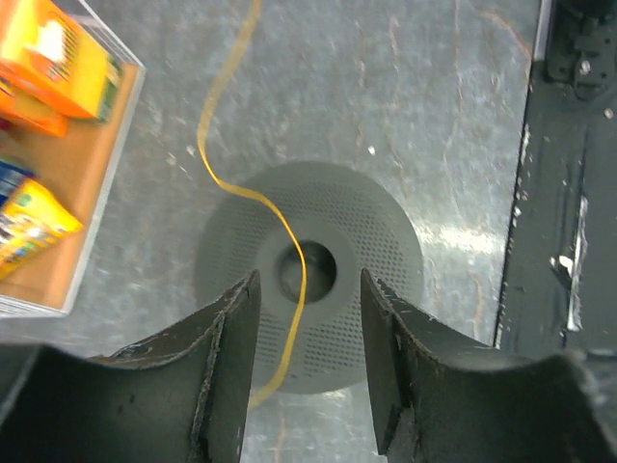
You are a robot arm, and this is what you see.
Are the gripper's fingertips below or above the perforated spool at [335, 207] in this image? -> Below.
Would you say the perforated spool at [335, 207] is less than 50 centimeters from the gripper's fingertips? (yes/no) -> Yes.
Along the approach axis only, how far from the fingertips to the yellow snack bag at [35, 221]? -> 18.0 centimeters.
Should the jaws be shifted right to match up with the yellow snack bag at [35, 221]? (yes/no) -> No.
